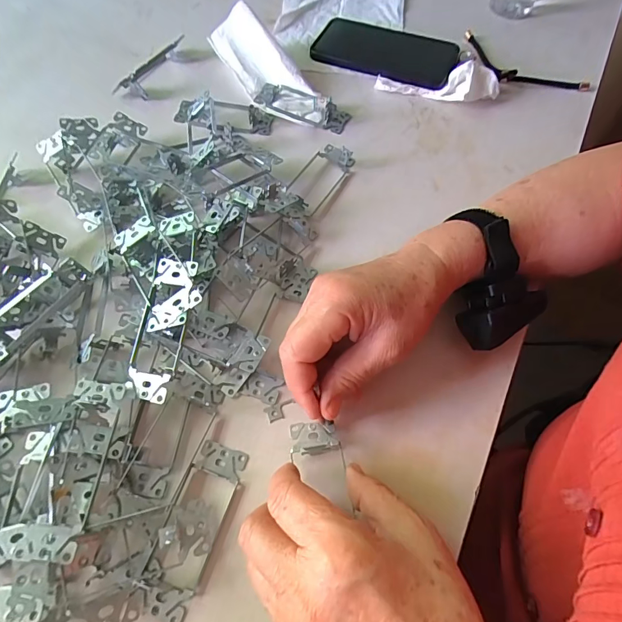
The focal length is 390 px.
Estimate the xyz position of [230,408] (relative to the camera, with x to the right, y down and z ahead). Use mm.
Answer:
(-61, 74, 297)

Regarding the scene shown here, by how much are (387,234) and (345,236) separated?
0.039m

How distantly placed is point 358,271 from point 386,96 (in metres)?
0.278

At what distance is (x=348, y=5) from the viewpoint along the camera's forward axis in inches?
19.67

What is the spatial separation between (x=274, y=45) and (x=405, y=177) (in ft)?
0.678

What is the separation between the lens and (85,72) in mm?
473

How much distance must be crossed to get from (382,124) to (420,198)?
10.2cm

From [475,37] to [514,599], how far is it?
1.844 ft

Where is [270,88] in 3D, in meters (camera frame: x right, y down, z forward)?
(-0.045, -0.247, 0.436)

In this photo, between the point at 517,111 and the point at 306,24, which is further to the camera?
the point at 306,24

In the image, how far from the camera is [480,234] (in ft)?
0.914

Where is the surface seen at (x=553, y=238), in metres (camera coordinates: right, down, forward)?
(0.182, -0.055, 0.295)

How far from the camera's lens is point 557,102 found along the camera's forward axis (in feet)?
1.430

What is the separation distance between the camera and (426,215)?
0.373 meters

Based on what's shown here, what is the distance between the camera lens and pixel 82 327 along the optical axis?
0.321 m

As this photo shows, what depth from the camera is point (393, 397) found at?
0.992 feet

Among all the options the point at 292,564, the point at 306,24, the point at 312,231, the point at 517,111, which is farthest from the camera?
the point at 306,24

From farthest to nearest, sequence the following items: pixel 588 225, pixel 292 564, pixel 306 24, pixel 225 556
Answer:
pixel 306 24
pixel 588 225
pixel 225 556
pixel 292 564

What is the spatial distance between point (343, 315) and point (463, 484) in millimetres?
153

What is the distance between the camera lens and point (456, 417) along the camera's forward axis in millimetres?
297

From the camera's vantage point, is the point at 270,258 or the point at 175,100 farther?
the point at 175,100

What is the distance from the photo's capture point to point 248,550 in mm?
208
